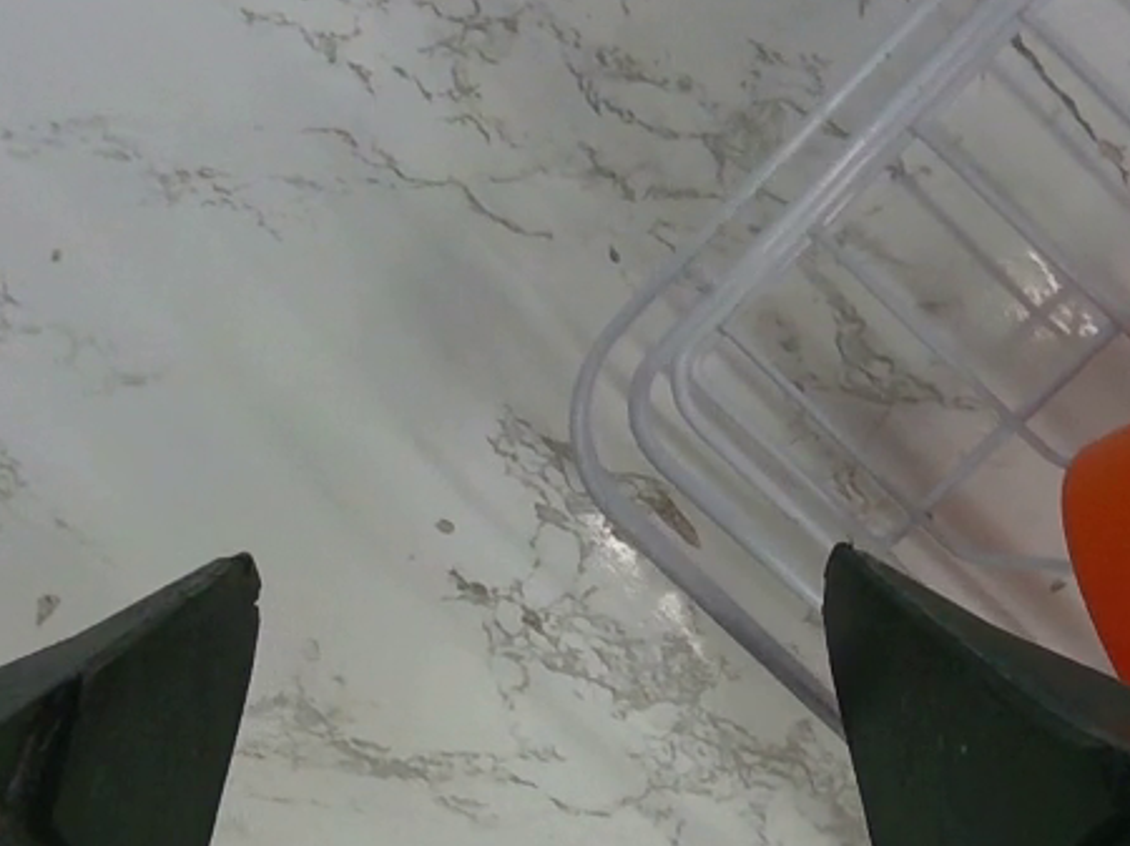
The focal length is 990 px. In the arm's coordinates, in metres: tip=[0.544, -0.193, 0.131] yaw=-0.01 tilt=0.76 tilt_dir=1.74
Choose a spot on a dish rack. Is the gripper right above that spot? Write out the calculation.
Dish rack: at (1050, 229)
Where the gripper would land: (616, 461)
Error right in the image ≈ 0.103 m
Error up in the image ≈ 0.058 m
Image right, in the arm's axes = (cos(yaw), sin(yaw)) = (cos(-0.01), sin(-0.01)) = (1.000, -0.010)
Image up, in the arm's axes = (-sin(yaw), cos(yaw)) = (0.010, 1.000)
Move = error right × image right + error up × image up = 0.103 × (1.000, -0.010) + 0.058 × (0.010, 1.000) = (0.104, 0.057) m
Goal = tip + move = (0.544, -0.193) + (0.104, 0.057) = (0.648, -0.136) m
Distance to move = √(0.104² + 0.057²) = 0.119 m
Lined up (within 0.02 m)? 0.119 ≥ 0.02, so no
